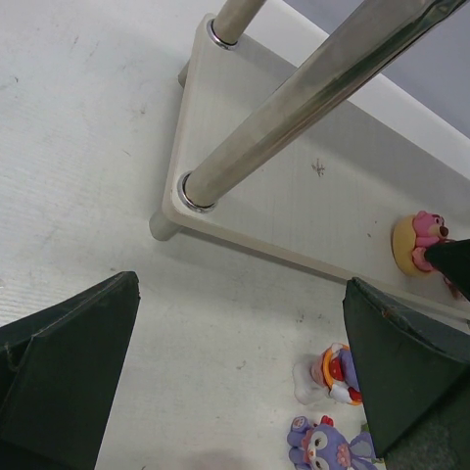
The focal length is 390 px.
Rotate the picture so its right edge becomes the top. Is the pink bear now below or above the purple bunny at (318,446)? Above.
After turning the image a quarter turn counterclockwise, would the purple bunny sit above or below the pink bear? Below.
If a level laser beam moves downward across the image from its top, which of the purple bunny or the pink bear does it cross first? The pink bear.
